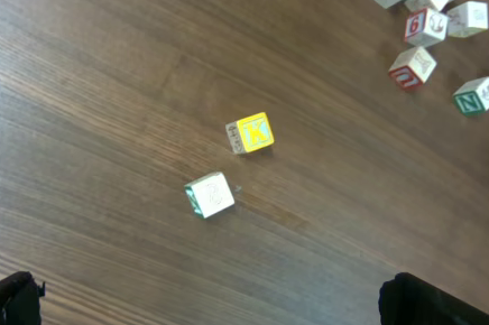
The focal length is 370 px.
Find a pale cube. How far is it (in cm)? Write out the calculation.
Position in the image: (208, 191)
Opposite edges: (192, 203), (228, 185)
Span in pixels = sqrt((228 - 192)^2 + (203 - 185)^2) = 40 px
Real span ≈ 3.4 cm
Depth = focal length * real span / span in pixels = 370 * 3.4 / 40 = 31.4 cm
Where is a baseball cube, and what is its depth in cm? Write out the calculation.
Position in the image: (412, 68)
Opposite edges: (400, 55), (425, 80)
Span in pixels = sqrt((425 - 400)^2 + (80 - 55)^2) = 35 px
Real span ≈ 3.9 cm
Depth = focal length * real span / span in pixels = 370 * 3.9 / 35 = 41.2 cm
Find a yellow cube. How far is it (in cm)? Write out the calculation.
Position in the image: (250, 133)
Opposite edges: (244, 117), (255, 149)
Span in pixels = sqrt((255 - 244)^2 + (149 - 117)^2) = 34 px
Real span ≈ 3.0 cm
Depth = focal length * real span / span in pixels = 370 * 3.0 / 34 = 32.6 cm
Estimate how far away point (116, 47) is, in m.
0.318
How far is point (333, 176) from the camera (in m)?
0.381
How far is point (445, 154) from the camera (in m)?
0.430
